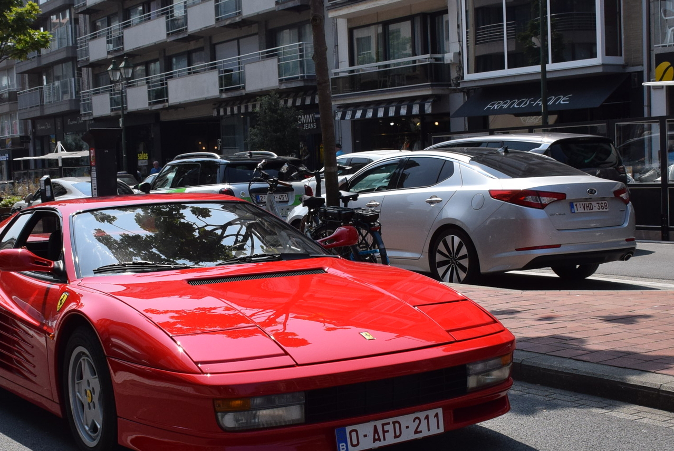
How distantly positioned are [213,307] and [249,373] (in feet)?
2.10

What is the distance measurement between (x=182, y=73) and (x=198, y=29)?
10.9ft

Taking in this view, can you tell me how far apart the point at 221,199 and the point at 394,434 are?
2.39 meters

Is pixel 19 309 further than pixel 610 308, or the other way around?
pixel 610 308

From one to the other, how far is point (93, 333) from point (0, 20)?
820 inches

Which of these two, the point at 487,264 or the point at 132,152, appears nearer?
the point at 487,264

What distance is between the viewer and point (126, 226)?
5.97 m

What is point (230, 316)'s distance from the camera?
4.76 metres

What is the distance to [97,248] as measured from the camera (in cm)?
573

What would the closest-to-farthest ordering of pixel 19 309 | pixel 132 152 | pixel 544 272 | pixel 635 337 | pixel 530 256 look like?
pixel 19 309
pixel 635 337
pixel 530 256
pixel 544 272
pixel 132 152

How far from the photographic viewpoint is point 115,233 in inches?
232

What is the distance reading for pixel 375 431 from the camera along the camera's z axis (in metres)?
4.53

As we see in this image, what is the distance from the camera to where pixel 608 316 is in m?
8.21

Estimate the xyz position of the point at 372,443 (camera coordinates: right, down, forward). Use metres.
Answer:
(0.15, 0.93, 4.52)

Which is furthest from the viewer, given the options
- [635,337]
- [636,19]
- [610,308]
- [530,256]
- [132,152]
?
[132,152]

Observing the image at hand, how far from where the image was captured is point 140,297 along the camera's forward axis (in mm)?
4995

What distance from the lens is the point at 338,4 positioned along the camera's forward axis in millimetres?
37057

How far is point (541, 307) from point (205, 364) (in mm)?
5025

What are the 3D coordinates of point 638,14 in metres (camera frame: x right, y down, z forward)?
(7.95, -5.54, 28.62)

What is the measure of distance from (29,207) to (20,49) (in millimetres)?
19750

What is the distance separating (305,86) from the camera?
129ft

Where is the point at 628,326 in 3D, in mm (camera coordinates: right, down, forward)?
(2088, 724, 7679)

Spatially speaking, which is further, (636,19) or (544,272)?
(636,19)
